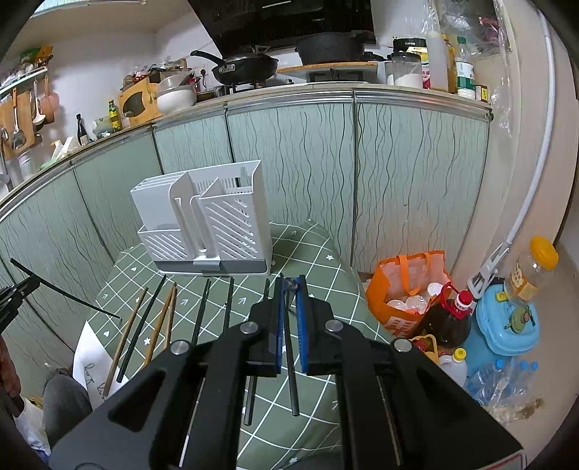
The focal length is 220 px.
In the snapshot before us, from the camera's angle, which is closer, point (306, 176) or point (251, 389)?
point (251, 389)

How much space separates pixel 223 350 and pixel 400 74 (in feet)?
2.546

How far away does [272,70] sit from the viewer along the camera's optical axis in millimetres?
847

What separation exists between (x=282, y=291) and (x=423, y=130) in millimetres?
643

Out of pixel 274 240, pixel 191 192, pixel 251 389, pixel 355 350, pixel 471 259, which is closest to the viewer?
pixel 355 350

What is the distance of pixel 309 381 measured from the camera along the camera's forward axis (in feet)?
0.737

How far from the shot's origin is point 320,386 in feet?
0.711

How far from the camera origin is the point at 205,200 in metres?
0.305

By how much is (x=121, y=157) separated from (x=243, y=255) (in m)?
0.829

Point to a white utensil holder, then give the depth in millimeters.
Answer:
(206, 224), 331 millimeters

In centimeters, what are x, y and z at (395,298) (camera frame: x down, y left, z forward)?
(20.4, -32.8, 59.6)

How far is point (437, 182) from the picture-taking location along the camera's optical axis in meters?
0.568

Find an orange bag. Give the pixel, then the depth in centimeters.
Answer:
(408,289), 58.4 centimeters

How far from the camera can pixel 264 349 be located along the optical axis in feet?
0.239

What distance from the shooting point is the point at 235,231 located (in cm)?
33.9

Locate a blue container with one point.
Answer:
(506, 325)

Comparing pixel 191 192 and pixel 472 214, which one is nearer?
pixel 191 192

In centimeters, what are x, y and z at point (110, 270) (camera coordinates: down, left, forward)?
(17.4, 78.3, 74.0)

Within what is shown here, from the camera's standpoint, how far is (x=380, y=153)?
59.4 centimetres

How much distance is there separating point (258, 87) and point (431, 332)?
121.8cm
